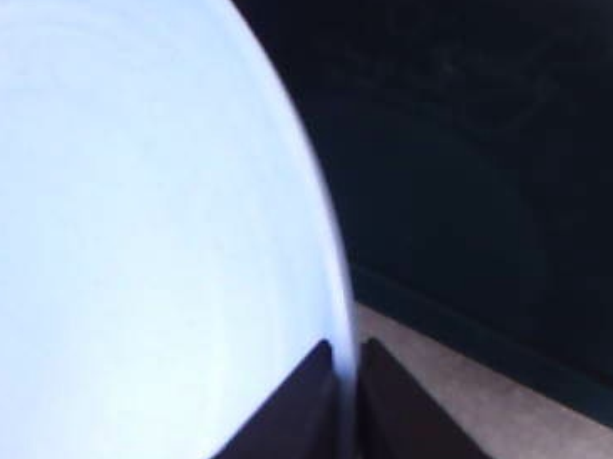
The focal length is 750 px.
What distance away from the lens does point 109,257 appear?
15.9cm

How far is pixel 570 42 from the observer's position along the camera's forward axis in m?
0.221

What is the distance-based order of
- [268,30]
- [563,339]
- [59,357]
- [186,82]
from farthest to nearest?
1. [268,30]
2. [563,339]
3. [59,357]
4. [186,82]

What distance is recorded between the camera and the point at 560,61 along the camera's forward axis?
8.73 inches

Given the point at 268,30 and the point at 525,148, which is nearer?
the point at 525,148

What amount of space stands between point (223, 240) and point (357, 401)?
5.1 centimetres

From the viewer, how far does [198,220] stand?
5.86 inches

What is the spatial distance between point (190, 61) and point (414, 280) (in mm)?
121

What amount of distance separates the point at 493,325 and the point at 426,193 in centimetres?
4.5

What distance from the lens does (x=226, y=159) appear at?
0.467ft

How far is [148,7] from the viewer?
5.52 inches

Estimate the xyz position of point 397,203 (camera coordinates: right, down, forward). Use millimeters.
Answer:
(29, -8, 239)

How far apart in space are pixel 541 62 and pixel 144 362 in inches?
5.74

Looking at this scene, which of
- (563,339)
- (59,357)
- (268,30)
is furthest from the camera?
(268,30)

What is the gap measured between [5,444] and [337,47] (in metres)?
0.152

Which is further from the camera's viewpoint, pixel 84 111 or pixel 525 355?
pixel 525 355

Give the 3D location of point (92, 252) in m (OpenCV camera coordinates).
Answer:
(-0.045, 0.005, 0.161)

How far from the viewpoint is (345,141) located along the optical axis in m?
0.247

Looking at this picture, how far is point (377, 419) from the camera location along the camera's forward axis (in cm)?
9.4

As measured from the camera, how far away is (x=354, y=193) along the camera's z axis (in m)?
0.245

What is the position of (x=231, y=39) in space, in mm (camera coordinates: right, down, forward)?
(-11, -29, 115)

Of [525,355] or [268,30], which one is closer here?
[525,355]

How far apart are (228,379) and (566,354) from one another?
0.115 metres
